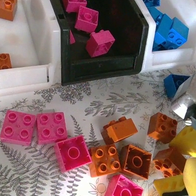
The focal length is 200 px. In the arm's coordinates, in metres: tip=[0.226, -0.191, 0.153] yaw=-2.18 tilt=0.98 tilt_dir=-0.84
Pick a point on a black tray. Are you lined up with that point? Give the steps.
Black tray: pixel (120, 6)
Where the gripper would land, going straight down: (43, 188)
Offset right in the picture ≈ 0.080 m
Offset up in the picture ≈ 0.235 m
Picture right, in the arm's axes = (cos(yaw), sin(yaw)) = (cos(-2.18), sin(-2.18)) = (-0.572, -0.820)
Picture up, in the arm's axes = (-sin(yaw), cos(yaw)) = (0.820, -0.572)
Move = offset right * picture right + offset up * picture up = 0.080 * (-0.572, -0.820) + 0.235 * (0.820, -0.572) = (0.147, -0.200) m
Target = tip + move = (0.226, -0.191) + (0.147, -0.200) = (0.373, -0.391) m
Distance to move = sqrt(0.147^2 + (-0.200)^2) = 0.248 m
Lined up (within 0.02 m)? 0.248 >= 0.02, so no
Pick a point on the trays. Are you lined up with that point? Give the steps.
Trays: pixel (100, 69)
Where the gripper would land, going straight down: (43, 188)
Offset right in the picture ≈ 0.055 m
Offset up in the picture ≈ 0.137 m
Picture right, in the arm's axes = (cos(yaw), sin(yaw)) = (cos(-2.18), sin(-2.18)) = (-0.572, -0.820)
Picture up, in the arm's axes = (-sin(yaw), cos(yaw)) = (0.820, -0.572)
Move = offset right * picture right + offset up * picture up = 0.055 * (-0.572, -0.820) + 0.137 * (0.820, -0.572) = (0.081, -0.123) m
Target = tip + move = (0.226, -0.191) + (0.081, -0.123) = (0.307, -0.314) m
Distance to move = sqrt(0.081^2 + (-0.123)^2) = 0.147 m
Lined up (within 0.02 m)? 0.147 >= 0.02, so no
